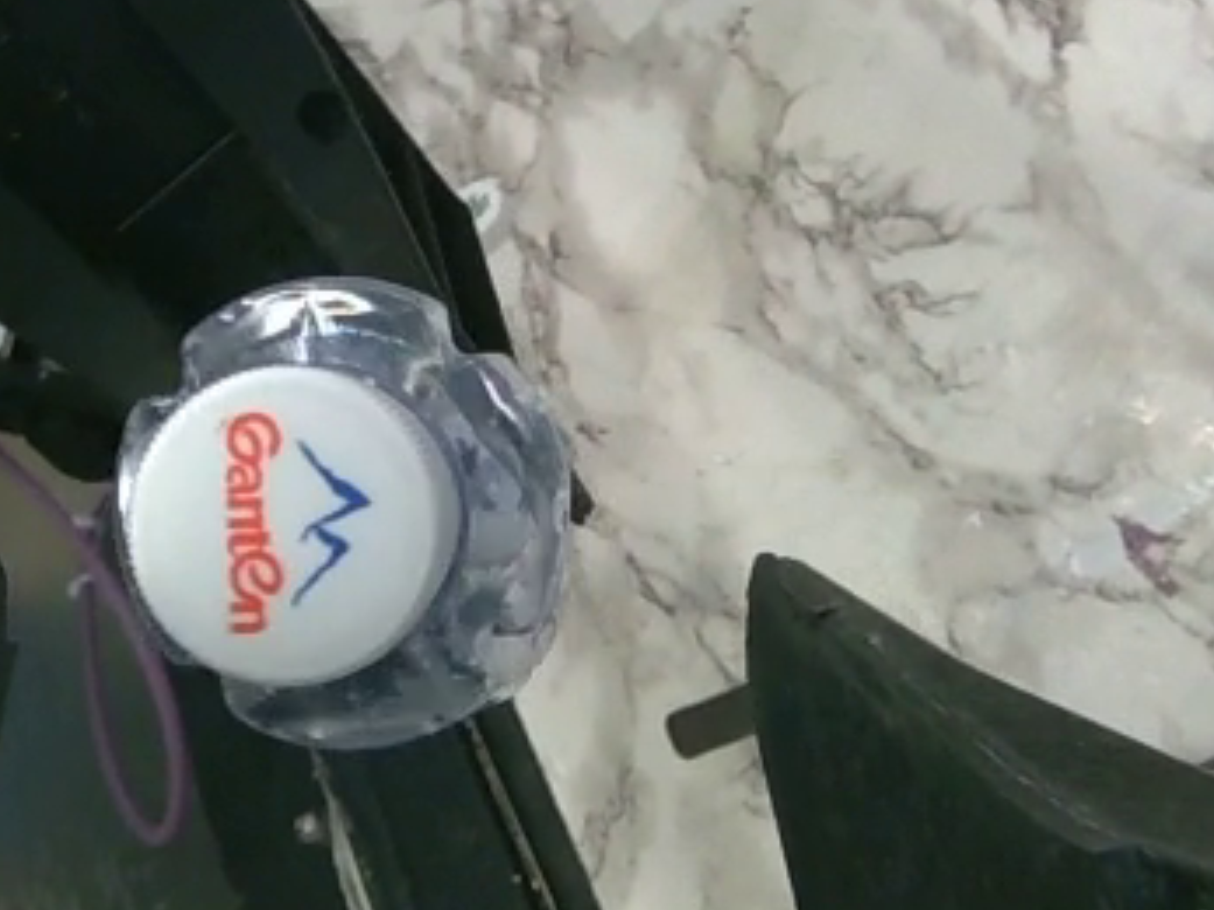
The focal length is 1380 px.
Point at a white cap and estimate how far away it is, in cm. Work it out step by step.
Location: (295, 505)
Edge pixels: (174, 639), (404, 409)
Size in the image = sqrt((404 - 174)**2 + (639 - 409)**2) = 325 px
True size ~ 3.1 cm
Depth = focal length * true size / size in the image = 1380 * 3.1 / 325 = 13.2 cm
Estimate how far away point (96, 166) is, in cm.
22.4
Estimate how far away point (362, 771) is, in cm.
54.5
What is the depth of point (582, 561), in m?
0.518
